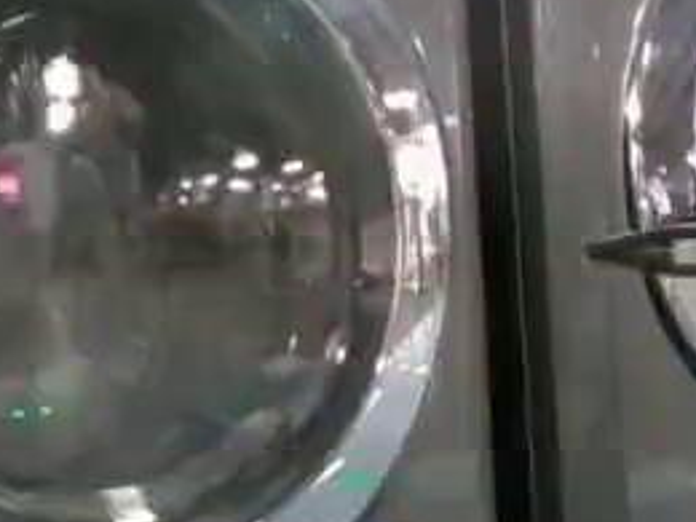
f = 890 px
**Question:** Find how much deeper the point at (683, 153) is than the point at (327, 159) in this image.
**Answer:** 22.9 cm

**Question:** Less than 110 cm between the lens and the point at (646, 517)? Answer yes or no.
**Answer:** yes

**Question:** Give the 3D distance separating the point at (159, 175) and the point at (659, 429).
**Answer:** 53.6 cm

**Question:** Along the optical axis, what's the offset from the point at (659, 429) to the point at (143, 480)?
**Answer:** -27.0 cm

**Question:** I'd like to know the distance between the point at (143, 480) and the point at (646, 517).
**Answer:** 49.5 cm

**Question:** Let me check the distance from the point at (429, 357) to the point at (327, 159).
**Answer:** 17.4 cm

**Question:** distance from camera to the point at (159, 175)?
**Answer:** 65.3 cm

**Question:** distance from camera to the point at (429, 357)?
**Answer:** 72.1 cm

